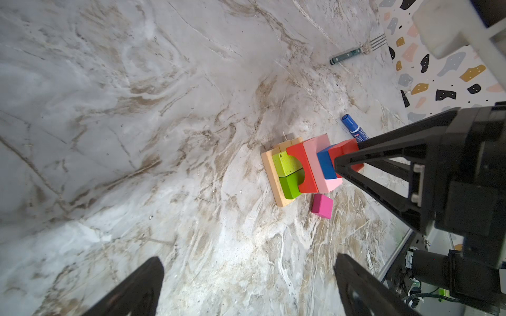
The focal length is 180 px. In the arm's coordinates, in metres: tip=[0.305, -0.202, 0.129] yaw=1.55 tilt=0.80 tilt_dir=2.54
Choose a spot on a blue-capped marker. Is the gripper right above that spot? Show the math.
Blue-capped marker: pixel (355, 129)
Spot straight below the gripper: (195, 233)
Gap right in the image: about 0.301 m
Gap up in the image: about 0.160 m
Image right, in the arm's axes = (cos(yaw), sin(yaw)) = (cos(1.55), sin(1.55)) = (0.021, 1.000)
Image up, in the arm's axes = (-sin(yaw), cos(yaw)) = (-1.000, 0.021)
Move = gap right * image right + gap up * image up = 0.301 * (0.021, 1.000) + 0.160 * (-1.000, 0.021) = (-0.154, 0.304) m
Goal = tip + move = (0.305, -0.202) + (-0.154, 0.304) = (0.151, 0.102) m
Distance to move = sqrt((-0.154)^2 + 0.304^2) = 0.341 m
Lined up (within 0.02 m)? 0.341 >= 0.02, so no
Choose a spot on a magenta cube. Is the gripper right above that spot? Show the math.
Magenta cube: pixel (322, 203)
Spot straight below the gripper: (195, 233)
Gap right in the image: about 0.191 m
Gap up in the image: about 0.028 m
Image right, in the arm's axes = (cos(yaw), sin(yaw)) = (cos(1.55), sin(1.55)) = (0.021, 1.000)
Image up, in the arm's axes = (-sin(yaw), cos(yaw)) = (-1.000, 0.021)
Move = gap right * image right + gap up * image up = 0.191 * (0.021, 1.000) + 0.028 * (-1.000, 0.021) = (-0.024, 0.192) m
Goal = tip + move = (0.305, -0.202) + (-0.024, 0.192) = (0.281, -0.010) m
Distance to move = sqrt((-0.024)^2 + 0.192^2) = 0.193 m
Lined up (within 0.02 m)? 0.193 >= 0.02, so no
